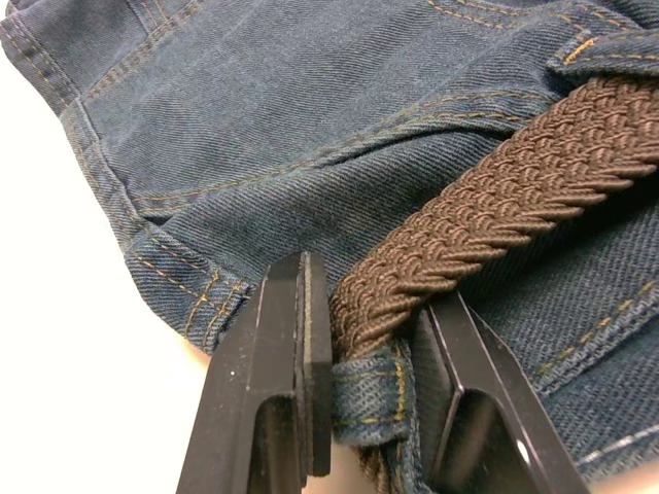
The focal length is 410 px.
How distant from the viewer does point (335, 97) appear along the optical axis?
0.391 feet

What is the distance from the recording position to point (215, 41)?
152 millimetres

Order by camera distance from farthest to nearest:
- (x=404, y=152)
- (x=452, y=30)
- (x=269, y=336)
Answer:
(x=452, y=30) > (x=404, y=152) > (x=269, y=336)

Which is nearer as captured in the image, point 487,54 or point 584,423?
point 584,423

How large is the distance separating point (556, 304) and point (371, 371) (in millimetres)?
41

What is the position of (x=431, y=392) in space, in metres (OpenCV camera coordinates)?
(0.016, 0.023, 0.062)

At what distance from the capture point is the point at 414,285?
0.067m

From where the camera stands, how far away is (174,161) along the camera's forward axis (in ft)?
0.425

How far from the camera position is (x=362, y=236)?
0.095 metres

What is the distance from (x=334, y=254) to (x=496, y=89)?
0.053m

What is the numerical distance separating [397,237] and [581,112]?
0.042 meters

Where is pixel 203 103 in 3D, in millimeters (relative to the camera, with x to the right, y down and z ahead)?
(-42, -49, 137)

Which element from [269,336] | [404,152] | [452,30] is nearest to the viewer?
[269,336]

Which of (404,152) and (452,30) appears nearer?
(404,152)

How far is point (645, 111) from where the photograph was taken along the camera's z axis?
6.9cm

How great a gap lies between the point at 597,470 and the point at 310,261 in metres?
0.062

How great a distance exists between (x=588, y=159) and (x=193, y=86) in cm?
12.7

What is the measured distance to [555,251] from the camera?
8.1 centimetres

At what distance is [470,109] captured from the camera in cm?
8.9

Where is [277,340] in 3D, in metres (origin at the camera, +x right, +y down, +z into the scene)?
(-0.007, 0.014, 0.062)

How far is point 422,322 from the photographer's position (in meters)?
0.065

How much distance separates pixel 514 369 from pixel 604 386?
2.6cm

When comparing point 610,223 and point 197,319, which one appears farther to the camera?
point 197,319
